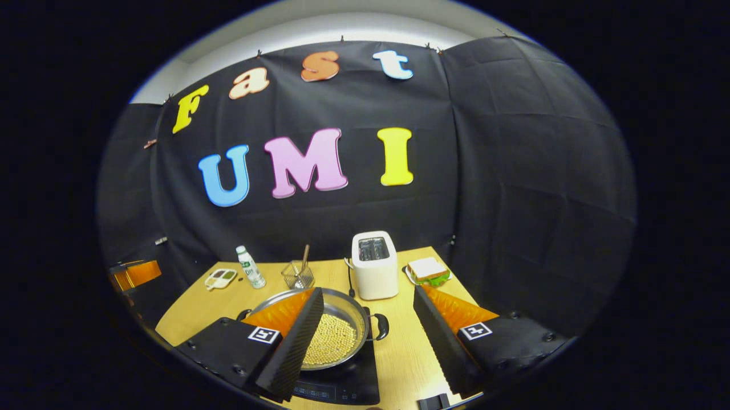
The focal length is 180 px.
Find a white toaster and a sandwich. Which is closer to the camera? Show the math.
White toaster: pixel (374, 263), depth ~ 46.8 cm
Sandwich: pixel (428, 271), depth ~ 53.7 cm
Compare the depths: 46.8 < 53.7
Answer: white toaster
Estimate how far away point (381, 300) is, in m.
0.50
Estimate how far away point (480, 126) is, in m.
0.72
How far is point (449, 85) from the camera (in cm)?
78.6
